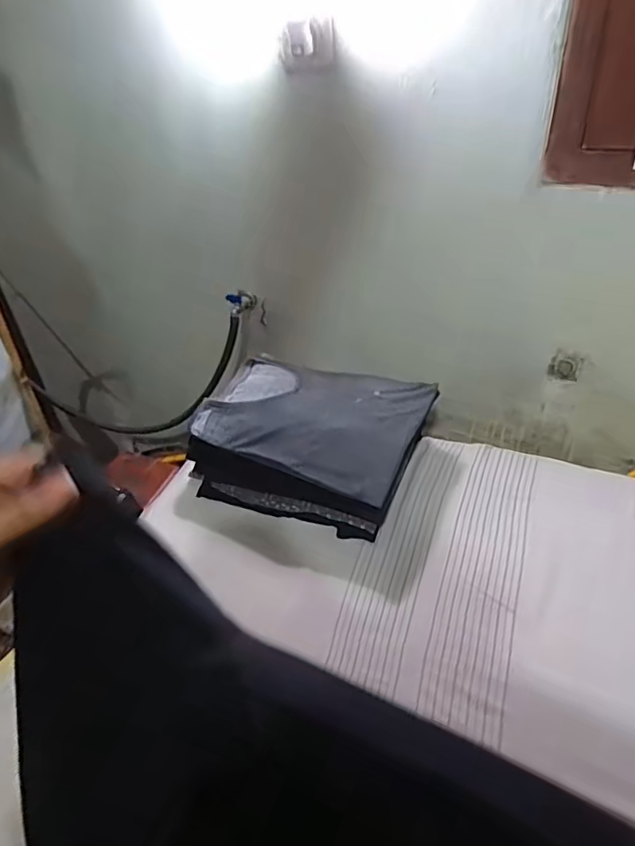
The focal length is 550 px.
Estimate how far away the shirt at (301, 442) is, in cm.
87.7
